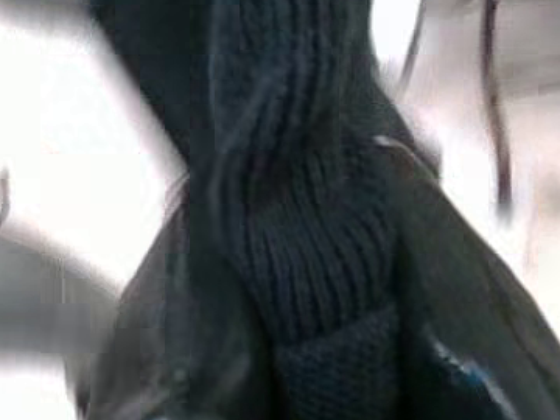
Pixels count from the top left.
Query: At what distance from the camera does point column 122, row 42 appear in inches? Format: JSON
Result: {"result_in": 4}
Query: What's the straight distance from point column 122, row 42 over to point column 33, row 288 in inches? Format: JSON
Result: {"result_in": 12}
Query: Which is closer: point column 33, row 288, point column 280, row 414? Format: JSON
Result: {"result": "point column 280, row 414"}
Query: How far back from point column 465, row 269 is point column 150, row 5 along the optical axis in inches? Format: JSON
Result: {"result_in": 1}
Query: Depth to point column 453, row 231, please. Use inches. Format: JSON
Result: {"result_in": 3}
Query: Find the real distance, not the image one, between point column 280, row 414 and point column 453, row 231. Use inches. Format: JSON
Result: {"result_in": 1}
